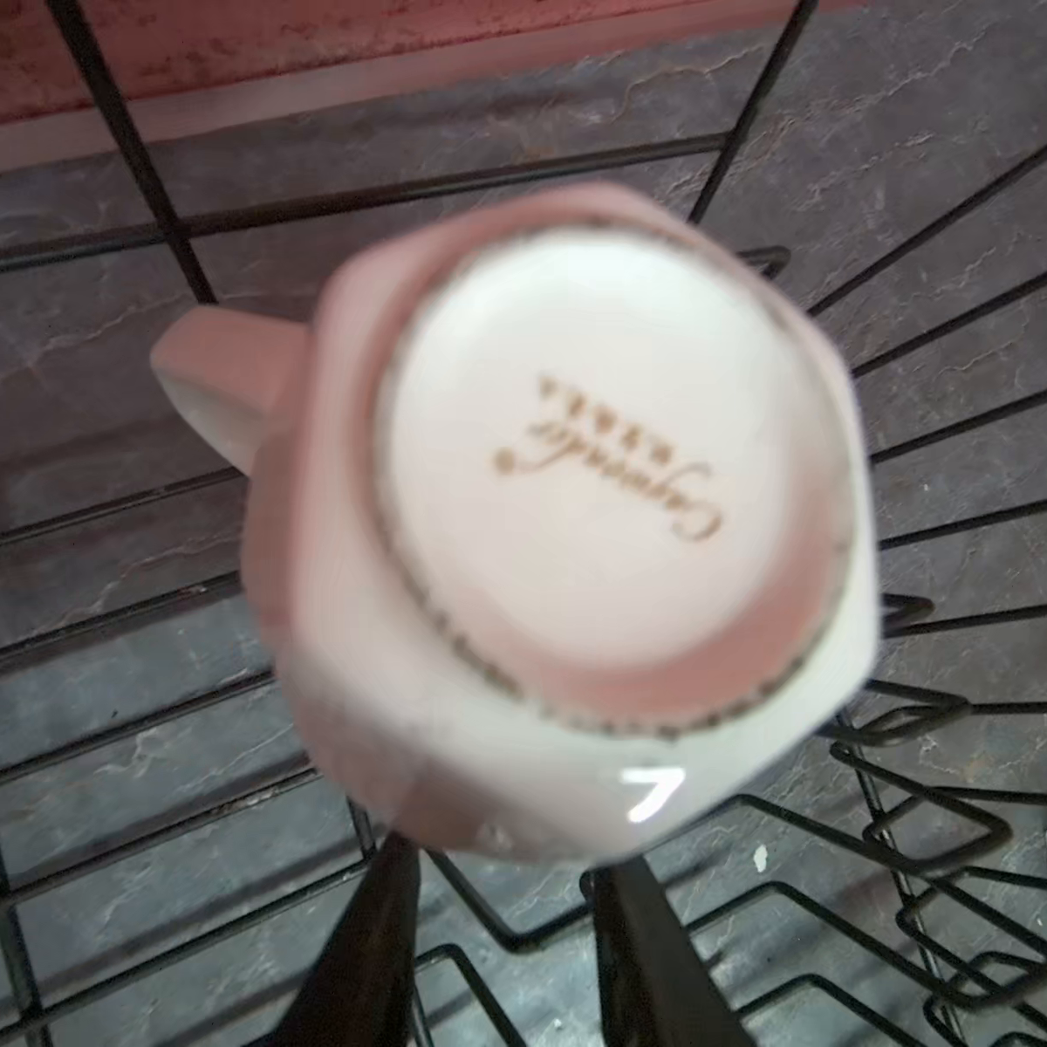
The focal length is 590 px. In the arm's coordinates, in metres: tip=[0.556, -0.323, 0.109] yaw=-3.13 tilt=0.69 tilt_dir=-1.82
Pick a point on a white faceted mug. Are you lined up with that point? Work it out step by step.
White faceted mug: at (544, 445)
Where the gripper would land if lowered straight down: (440, 757)
Error right in the picture ≈ -0.005 m (measured in the arm's xy plane; from this camera angle, the point appears right of the landing spot)
Error up in the picture ≈ 0.049 m
Picture right, in the arm's axes = (cos(yaw), sin(yaw)) = (cos(-3.13), sin(-3.13)) = (-1.000, -0.012)
Picture up, in the arm's axes = (-sin(yaw), cos(yaw)) = (0.012, -1.000)
Move = error right · picture right + error up · picture up = -0.005 · (-1.000, -0.012) + 0.049 · (0.012, -1.000) = (0.006, -0.049) m
New position = tip + move = (0.556, -0.323) + (0.006, -0.049) = (0.562, -0.372) m
Distance to move = √(0.006² + (-0.049)²) = 0.049 m
Lined up (within 0.02 m)? 0.049 ≥ 0.02, so no
